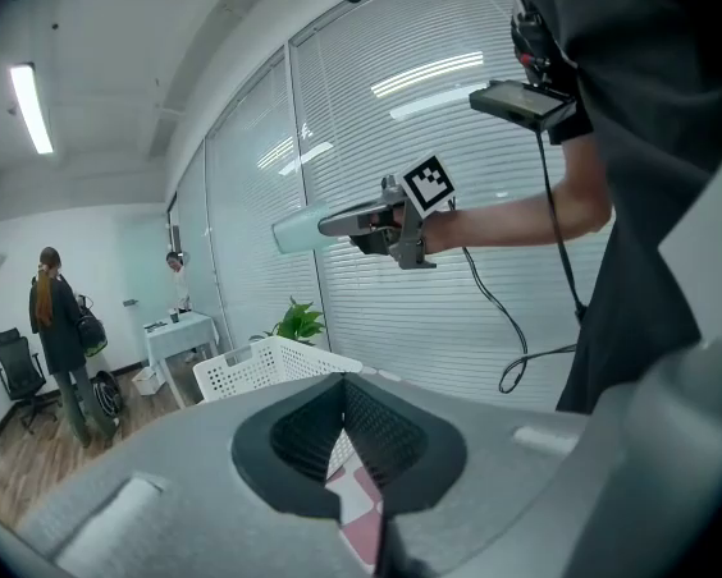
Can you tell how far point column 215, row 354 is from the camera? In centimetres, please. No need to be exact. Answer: 155 cm
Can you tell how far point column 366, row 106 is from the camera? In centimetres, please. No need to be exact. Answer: 52 cm
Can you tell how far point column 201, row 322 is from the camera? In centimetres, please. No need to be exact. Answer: 145 cm
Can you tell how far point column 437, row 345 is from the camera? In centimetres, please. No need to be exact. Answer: 60 cm
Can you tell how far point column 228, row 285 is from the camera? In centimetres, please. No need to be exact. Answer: 121 cm
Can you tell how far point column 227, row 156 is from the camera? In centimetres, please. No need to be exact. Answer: 97 cm
